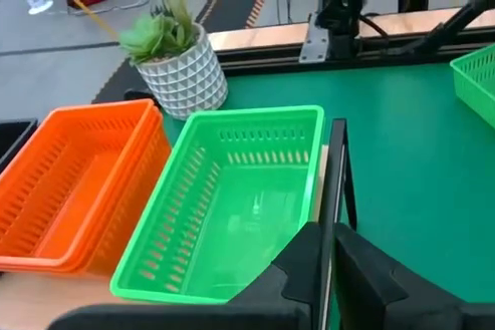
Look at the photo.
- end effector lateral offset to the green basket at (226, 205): 7.2 cm to the left
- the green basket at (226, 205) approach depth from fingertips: 16.9 cm
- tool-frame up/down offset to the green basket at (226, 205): 6.2 cm down
